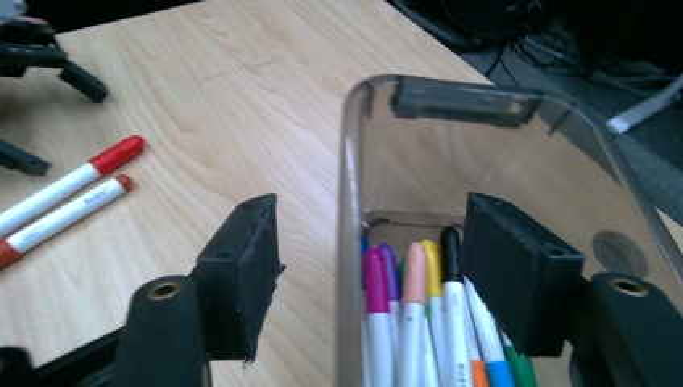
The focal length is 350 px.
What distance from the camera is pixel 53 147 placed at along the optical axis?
1.045 ft

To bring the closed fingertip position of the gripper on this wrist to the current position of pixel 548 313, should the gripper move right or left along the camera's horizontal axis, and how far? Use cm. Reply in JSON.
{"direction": "right", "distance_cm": 3.4}

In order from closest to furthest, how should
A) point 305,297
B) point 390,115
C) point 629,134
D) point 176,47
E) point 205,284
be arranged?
1. point 205,284
2. point 390,115
3. point 305,297
4. point 176,47
5. point 629,134

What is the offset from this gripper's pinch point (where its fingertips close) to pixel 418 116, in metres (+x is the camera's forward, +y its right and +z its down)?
(0.128, 0.044, -0.059)

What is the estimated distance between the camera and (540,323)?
0.073 meters

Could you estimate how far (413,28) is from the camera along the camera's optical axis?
49.3 centimetres

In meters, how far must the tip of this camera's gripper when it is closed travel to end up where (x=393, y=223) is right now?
0.202

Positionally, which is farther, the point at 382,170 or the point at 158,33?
the point at 158,33

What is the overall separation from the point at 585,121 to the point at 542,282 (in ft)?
0.645

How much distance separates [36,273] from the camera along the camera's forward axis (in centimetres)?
25.5

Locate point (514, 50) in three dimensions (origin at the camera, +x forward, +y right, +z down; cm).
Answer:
(167.6, 83.7, -68.8)

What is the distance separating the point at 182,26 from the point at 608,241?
1.605ft

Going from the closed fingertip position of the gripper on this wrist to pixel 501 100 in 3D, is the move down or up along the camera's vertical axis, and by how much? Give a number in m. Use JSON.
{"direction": "up", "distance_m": 0.068}

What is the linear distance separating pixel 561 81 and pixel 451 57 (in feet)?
4.721

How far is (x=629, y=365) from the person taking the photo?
0.050m

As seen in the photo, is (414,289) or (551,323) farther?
(414,289)

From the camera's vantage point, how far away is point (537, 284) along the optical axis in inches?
2.78

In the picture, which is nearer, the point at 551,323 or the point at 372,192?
the point at 551,323

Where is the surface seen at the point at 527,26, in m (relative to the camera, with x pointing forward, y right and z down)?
(1.679, 0.902, -0.807)

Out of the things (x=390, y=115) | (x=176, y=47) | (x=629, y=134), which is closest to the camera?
(x=390, y=115)

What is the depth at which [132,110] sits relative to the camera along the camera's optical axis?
35.3cm

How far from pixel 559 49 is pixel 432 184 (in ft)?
6.108

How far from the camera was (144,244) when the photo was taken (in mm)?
276

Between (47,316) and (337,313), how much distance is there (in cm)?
22.9

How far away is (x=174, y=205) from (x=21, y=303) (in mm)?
119

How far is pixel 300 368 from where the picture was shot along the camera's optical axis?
9.45 inches

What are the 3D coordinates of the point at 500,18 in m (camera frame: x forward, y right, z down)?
(1.478, 0.677, -0.745)
